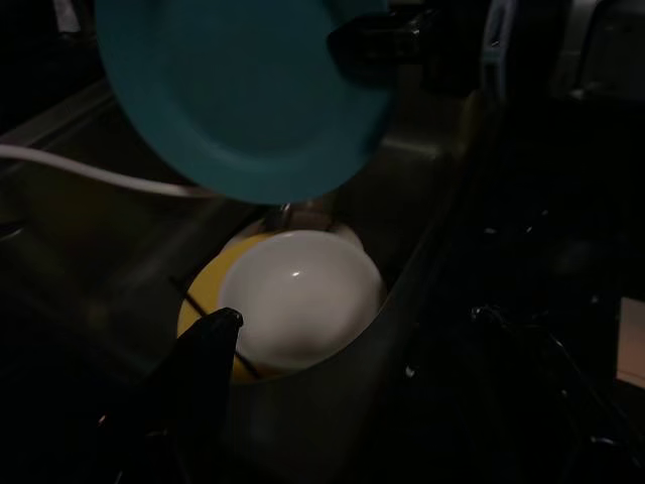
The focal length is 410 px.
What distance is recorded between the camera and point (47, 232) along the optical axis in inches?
14.13

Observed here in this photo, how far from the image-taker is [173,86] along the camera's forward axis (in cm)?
28.4

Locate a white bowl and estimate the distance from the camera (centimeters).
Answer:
(297, 303), 39.6 centimeters

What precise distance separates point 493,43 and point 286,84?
13.3 cm

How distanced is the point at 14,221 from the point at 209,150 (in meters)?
0.173

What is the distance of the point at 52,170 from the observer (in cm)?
35.0

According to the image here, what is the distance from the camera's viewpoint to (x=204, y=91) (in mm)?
282

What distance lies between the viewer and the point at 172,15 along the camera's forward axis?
252 millimetres

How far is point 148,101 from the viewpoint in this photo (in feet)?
0.938

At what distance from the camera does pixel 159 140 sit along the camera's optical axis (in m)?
0.303

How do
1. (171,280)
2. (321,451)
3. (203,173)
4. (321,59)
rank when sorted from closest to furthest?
(321,451)
(321,59)
(203,173)
(171,280)

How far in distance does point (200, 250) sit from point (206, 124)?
0.690ft

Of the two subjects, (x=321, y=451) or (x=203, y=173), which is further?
(x=203, y=173)

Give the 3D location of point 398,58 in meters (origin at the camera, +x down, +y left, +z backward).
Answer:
(-0.097, -0.039, -0.214)

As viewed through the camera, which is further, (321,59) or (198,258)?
(198,258)

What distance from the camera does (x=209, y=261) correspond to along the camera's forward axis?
467 mm

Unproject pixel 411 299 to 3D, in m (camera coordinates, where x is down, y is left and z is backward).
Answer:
(0.027, -0.041, -0.192)

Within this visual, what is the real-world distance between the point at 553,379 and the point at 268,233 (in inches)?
16.06
